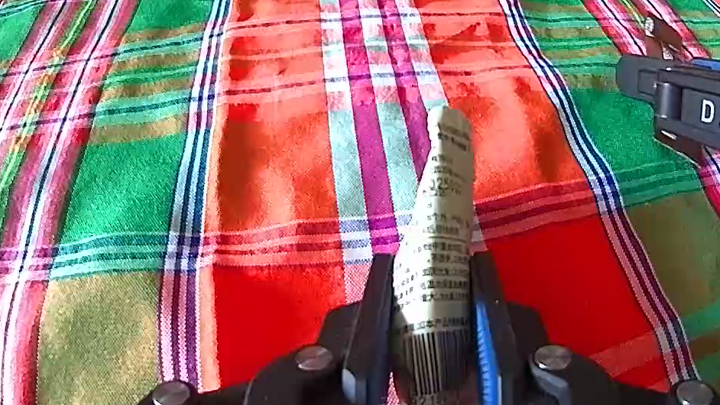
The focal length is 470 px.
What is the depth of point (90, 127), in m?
0.143
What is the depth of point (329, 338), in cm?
8.5
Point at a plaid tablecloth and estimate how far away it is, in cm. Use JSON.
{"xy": [130, 95], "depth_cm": 15.5}
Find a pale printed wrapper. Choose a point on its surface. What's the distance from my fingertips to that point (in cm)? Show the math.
Where the fingertips would meet: at (428, 269), depth ≈ 13.1 cm
Pale printed wrapper: at (440, 231), depth ≈ 10.1 cm
Forward = object depth − fingertip depth = 10.1 − 13.1 = -3.0 cm
Right of the fingertips ≈ 0.3 cm
Down from the fingertips ≈ -1.6 cm
Total distance = √(forward² + right² + down²) = √((-3.0)² + 0.3² + (-1.6)²) = 3.4 cm
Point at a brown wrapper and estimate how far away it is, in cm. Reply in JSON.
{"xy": [662, 33], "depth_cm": 22.7}
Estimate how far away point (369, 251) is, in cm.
12.9
